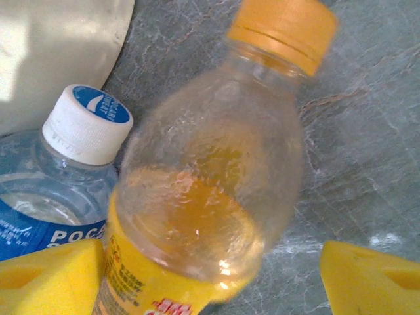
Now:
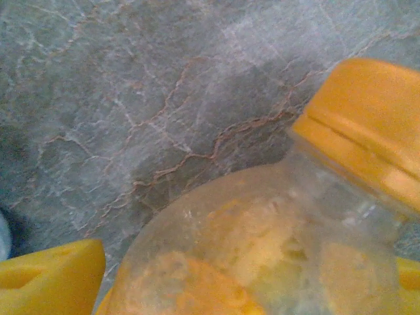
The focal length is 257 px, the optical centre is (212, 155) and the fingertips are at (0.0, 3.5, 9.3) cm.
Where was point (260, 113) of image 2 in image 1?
[338, 90]
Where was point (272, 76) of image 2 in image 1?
[350, 61]
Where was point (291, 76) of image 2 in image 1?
[367, 61]
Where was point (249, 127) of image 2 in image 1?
[327, 102]
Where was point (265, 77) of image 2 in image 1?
[345, 61]
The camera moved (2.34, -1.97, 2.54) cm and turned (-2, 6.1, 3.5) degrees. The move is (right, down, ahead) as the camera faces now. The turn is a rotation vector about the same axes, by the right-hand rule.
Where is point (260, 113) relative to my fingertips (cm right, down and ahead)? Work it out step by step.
In image 1: (338, 90)
Lens distortion: small
Without the rotation = (338, 90) rotated by (2, -6.1, -3.5) degrees = (302, 77)
Disparity in x = 302 - 260 = 42 px
Pixels from centre = 302 - 212 = 90 px
Depth = (focal length * move right - pixels from centre * move ahead) / disparity = (257 * 2.34 - 90 * 2.54) / 42 = (601.38 - 228.6) / 42 = 372.78 / 42 = 8.9 cm
Right of the camera = (x - centre x) * depth / focal length = (260 - 212) * 8.9 / 257 = 1.7 cm
Down from the camera = (y - centre y) * depth / focal length = (113 - 155) * 8.9 / 257 = -1.5 cm
From the fingertips = (right, down, depth) - fingertips = (1.7, -1.5, 8.9) - (0.0, 3.5, 9.3) = (1.7, -5.0, -0.4) cm
Would closing now pinch that exact spot? no
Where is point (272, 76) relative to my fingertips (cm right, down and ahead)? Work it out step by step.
In image 1: (350, 61)
Lens distortion: small
Without the rotation = (350, 61) rotated by (2, -6.1, -3.5) degrees = (312, 48)
Disparity in x = 312 - 272 = 40 px
Pixels from centre = 312 - 212 = 100 px
Depth = (focal length * move right - pixels from centre * move ahead) / disparity = (257 * 2.34 - 100 * 2.54) / 40 = (601.38 - 254) / 40 = 347.38 / 40 = 8.7 cm
Right of the camera = (x - centre x) * depth / focal length = (272 - 212) * 8.7 / 257 = 2.0 cm
Down from the camera = (y - centre y) * depth / focal length = (76 - 155) * 8.7 / 257 = -2.7 cm
From the fingertips = (right, down, depth) - fingertips = (2.0, -2.7, 8.7) - (0.0, 3.5, 9.3) = (2.0, -6.2, -0.6) cm
Would closing now pinch that exact spot? no
